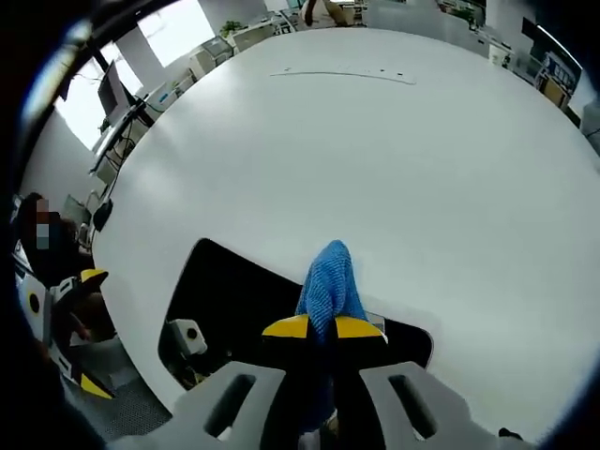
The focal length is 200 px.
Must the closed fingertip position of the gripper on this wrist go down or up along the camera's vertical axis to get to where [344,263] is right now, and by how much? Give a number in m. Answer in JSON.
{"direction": "up", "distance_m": 0.034}

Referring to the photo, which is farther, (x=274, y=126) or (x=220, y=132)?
(x=220, y=132)

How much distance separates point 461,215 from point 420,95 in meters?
0.216

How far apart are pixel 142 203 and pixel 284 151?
0.897 feet

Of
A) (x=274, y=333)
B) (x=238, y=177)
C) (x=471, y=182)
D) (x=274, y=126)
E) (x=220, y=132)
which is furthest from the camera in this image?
(x=220, y=132)

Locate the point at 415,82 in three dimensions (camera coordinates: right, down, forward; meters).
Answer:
(0.186, -0.254, 0.238)

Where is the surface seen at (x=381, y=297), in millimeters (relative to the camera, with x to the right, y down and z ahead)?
(51, 50, 129)

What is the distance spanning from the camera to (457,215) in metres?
0.140

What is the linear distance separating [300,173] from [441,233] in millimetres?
142

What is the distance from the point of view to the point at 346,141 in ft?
0.654

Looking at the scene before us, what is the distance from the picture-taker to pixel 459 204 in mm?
143

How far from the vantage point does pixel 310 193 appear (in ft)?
0.587

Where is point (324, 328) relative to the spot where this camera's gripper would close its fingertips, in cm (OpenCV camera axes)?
(-0.3, -0.2, -3.4)

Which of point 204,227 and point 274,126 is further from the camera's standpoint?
point 274,126

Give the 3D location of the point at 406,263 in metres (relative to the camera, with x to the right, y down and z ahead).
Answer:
(0.073, 0.027, 0.135)

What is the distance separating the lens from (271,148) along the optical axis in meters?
0.218

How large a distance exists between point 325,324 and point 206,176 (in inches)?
8.93

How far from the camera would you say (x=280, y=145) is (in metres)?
0.217

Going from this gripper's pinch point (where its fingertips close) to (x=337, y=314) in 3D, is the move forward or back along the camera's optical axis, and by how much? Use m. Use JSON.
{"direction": "back", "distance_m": 0.026}

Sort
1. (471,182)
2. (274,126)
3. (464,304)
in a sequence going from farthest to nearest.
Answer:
(274,126) → (471,182) → (464,304)

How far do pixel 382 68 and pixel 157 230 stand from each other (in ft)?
1.558

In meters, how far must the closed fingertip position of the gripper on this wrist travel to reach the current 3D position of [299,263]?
0.042

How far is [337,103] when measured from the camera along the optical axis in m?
0.235

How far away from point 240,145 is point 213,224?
4.58 inches

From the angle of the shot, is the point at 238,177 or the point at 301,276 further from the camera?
the point at 238,177

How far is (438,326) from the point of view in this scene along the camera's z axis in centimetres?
10.9

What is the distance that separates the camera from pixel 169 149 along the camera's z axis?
0.302m
